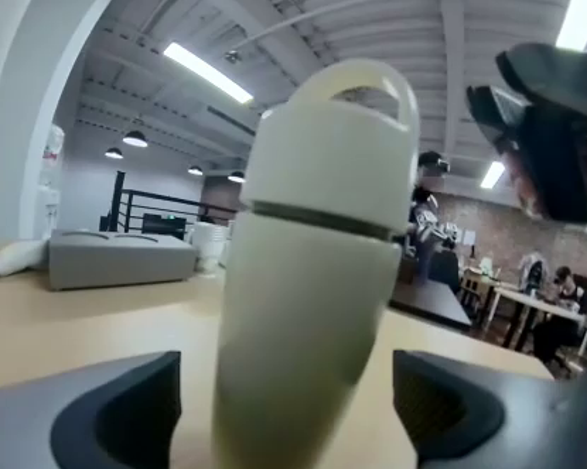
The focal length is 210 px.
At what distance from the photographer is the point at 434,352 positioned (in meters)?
0.277

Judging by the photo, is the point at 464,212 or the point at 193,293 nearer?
the point at 193,293

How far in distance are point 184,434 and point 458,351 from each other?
1.367 feet

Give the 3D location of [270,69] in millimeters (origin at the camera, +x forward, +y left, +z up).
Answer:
(2482, 294, 2220)

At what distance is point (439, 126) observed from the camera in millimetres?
2795

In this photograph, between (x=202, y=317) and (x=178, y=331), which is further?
(x=202, y=317)

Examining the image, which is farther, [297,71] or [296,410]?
[297,71]

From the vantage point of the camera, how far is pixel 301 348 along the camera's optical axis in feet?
0.194

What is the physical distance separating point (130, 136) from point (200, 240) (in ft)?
14.317

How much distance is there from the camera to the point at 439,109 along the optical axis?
7.902 feet

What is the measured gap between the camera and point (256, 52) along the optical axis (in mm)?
2168

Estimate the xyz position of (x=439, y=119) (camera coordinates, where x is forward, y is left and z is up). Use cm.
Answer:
(261.8, -214.4, 173.7)

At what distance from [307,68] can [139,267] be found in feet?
8.488

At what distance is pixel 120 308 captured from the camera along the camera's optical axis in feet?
0.727

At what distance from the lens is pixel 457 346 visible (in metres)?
0.301

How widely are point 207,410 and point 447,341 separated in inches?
16.21

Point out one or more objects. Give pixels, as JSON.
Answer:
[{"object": "cup", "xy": [301, 321]}]

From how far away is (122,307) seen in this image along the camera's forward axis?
0.740ft
